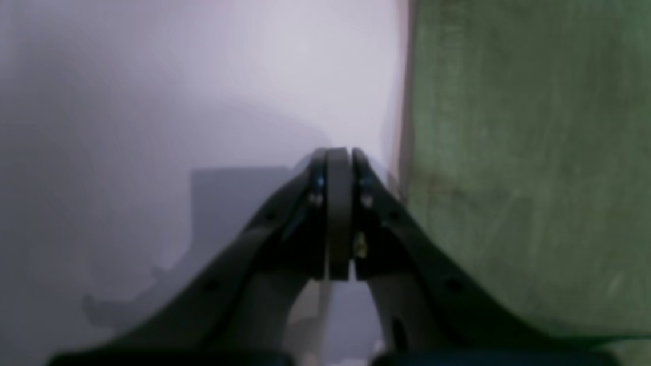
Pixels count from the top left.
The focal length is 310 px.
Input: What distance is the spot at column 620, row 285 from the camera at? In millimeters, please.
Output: That's 111mm.
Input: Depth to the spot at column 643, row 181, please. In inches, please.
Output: Estimated at 4.1in.
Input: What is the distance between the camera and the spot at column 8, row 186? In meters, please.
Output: Estimated at 0.140m.
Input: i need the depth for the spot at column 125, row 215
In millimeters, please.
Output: Its depth is about 131mm.
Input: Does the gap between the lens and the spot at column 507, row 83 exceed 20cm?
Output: no
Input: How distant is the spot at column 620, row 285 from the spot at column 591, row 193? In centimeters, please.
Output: roughly 3.8cm
